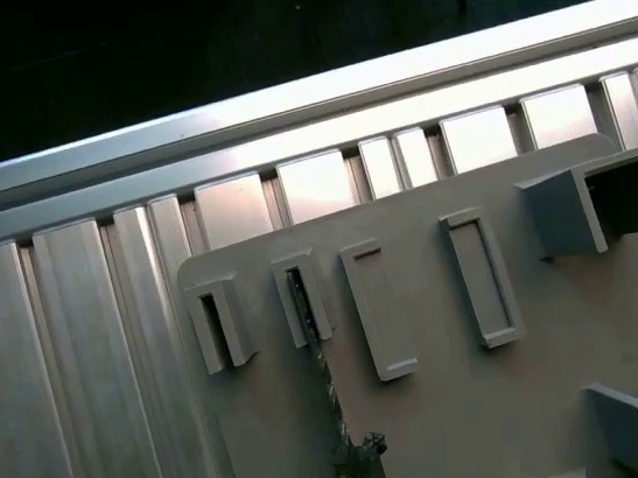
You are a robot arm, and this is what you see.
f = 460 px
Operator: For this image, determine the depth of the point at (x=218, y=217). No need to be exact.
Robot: about 0.21 meters
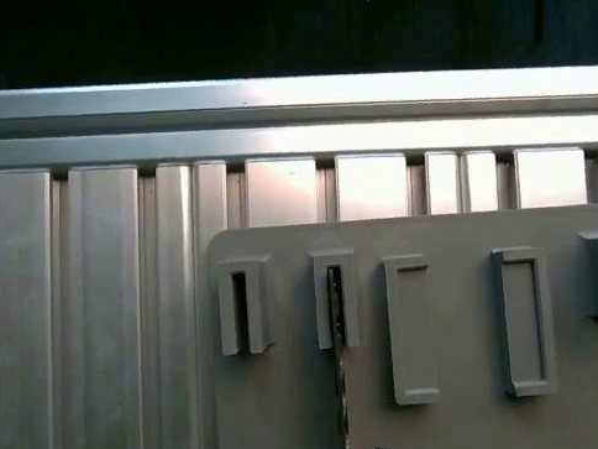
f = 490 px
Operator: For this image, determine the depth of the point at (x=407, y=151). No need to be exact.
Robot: about 0.22 meters
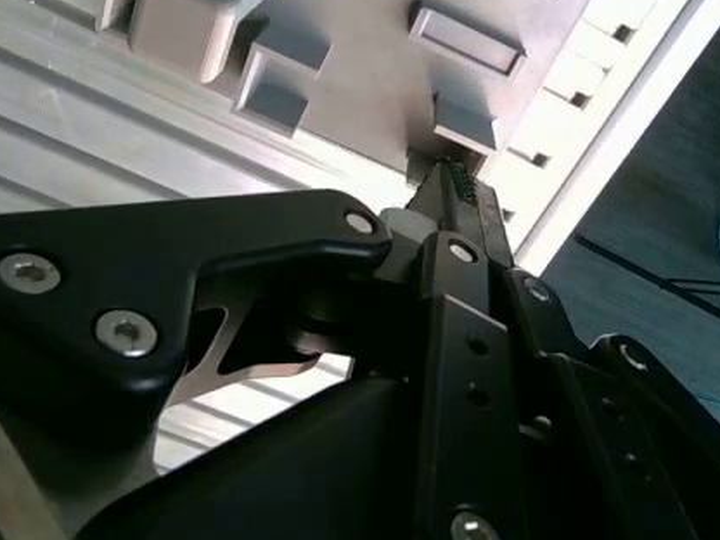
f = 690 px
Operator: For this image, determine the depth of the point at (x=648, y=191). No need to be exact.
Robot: about 1.27 meters
